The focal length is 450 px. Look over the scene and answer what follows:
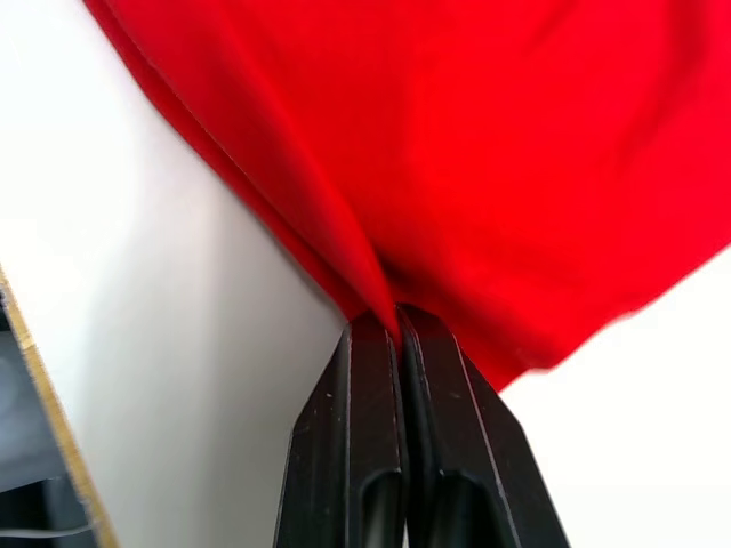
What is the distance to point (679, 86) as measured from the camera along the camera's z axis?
121 millimetres

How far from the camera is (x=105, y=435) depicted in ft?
0.316

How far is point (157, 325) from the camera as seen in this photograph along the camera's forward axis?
0.336ft

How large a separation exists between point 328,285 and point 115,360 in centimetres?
5.2

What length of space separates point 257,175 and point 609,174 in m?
0.085

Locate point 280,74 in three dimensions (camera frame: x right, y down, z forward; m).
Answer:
(-0.020, -0.045, 0.102)

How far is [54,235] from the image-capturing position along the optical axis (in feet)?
0.350

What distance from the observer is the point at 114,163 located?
0.113m

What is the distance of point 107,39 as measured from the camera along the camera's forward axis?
0.121 metres

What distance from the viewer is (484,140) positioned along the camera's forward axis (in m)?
0.107

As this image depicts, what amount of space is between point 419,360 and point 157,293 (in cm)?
6.7

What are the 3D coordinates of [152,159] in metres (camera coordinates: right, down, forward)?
(-0.054, -0.028, 0.113)

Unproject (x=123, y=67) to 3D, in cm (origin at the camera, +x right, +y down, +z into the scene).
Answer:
(-6.6, -5.5, 12.0)

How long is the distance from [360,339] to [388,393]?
0.012m

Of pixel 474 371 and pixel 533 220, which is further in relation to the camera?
pixel 533 220

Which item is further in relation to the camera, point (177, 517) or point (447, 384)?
point (177, 517)

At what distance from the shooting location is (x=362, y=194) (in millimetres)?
95

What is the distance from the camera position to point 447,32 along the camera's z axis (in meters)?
0.109

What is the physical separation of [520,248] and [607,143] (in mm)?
43

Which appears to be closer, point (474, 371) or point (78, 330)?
point (474, 371)

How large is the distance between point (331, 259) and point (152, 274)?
1.86 inches
